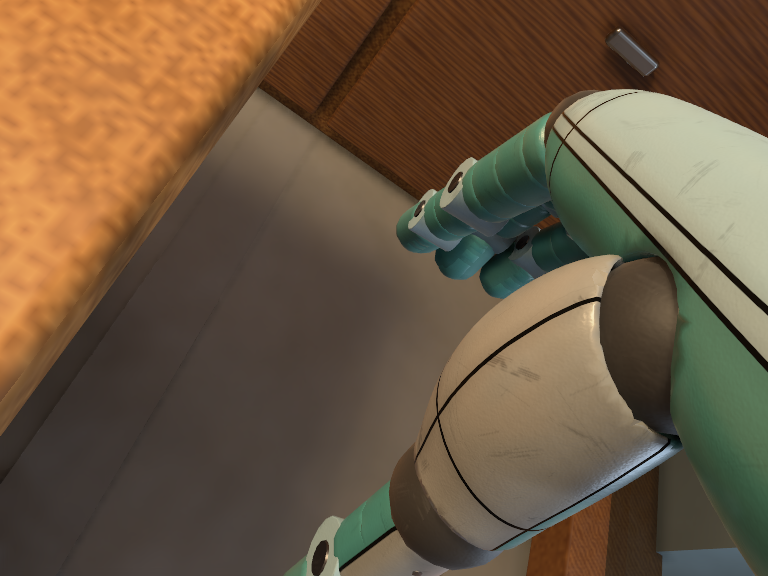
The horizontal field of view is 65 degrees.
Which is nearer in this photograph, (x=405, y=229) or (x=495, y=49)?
(x=405, y=229)

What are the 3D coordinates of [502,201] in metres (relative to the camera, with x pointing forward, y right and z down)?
(0.169, 0.033, -0.024)

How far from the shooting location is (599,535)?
1367mm

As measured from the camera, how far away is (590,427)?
86 mm

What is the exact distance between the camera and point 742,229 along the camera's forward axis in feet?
0.248

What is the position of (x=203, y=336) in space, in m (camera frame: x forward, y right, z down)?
(1.259, -0.378, 0.102)

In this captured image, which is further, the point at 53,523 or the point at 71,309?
the point at 53,523

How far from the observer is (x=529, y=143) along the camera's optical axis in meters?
0.149

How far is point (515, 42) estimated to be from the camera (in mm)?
1253

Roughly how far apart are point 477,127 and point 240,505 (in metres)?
0.992

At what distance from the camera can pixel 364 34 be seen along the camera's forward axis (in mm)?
1346

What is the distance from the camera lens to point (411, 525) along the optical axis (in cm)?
11.4

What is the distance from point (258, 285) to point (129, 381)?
0.353 m

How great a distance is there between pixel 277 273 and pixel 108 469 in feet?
1.802

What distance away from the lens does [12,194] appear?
0.178 m

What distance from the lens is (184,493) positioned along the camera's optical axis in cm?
112.2

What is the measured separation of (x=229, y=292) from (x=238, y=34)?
112.2 centimetres

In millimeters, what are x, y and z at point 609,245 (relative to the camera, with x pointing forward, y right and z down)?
(99, 37, -7)

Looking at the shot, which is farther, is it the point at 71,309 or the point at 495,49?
the point at 495,49

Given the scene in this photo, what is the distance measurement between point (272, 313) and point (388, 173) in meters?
0.567

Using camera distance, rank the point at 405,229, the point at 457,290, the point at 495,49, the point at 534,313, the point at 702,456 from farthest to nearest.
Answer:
1. the point at 457,290
2. the point at 495,49
3. the point at 405,229
4. the point at 534,313
5. the point at 702,456

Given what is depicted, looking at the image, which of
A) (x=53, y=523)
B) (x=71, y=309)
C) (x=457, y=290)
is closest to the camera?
(x=71, y=309)
